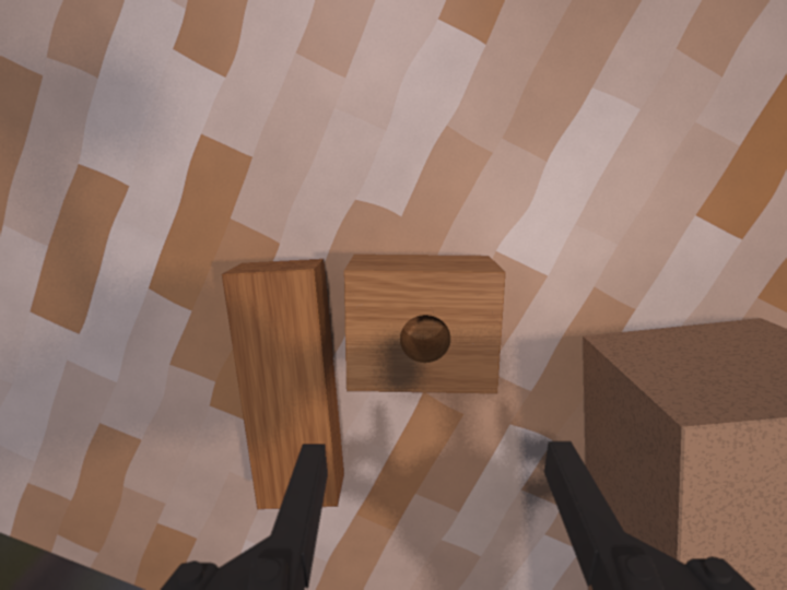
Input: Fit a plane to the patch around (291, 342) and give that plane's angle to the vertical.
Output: 90 degrees
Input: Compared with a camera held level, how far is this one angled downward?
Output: 76 degrees
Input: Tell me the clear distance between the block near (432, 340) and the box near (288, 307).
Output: 0.5 inches
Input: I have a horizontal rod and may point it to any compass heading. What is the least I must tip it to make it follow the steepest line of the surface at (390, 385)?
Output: 0 degrees
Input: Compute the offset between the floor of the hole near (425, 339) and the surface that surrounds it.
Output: 1.3 inches
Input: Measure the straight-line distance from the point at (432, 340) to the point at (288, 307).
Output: 2.9 inches
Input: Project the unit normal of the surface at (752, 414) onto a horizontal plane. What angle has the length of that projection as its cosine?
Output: 1 degree
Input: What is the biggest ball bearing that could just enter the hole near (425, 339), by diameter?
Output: 0.9 inches
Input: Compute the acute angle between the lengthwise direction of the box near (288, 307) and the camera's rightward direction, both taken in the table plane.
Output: 87 degrees
